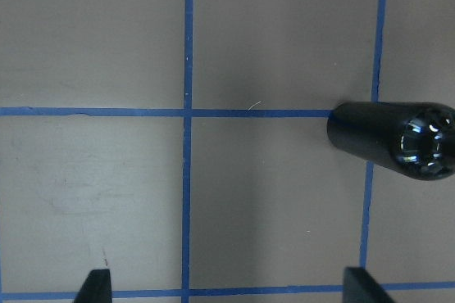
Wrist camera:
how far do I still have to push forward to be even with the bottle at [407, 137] Approximately 179 mm
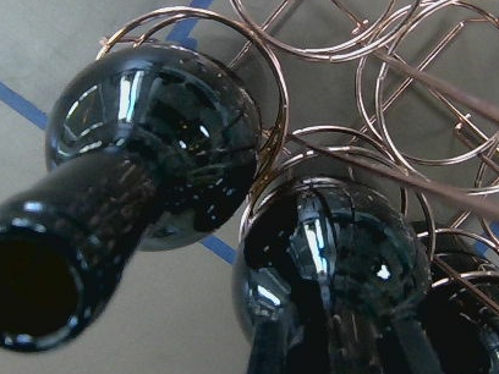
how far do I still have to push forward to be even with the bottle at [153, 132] Approximately 31 mm
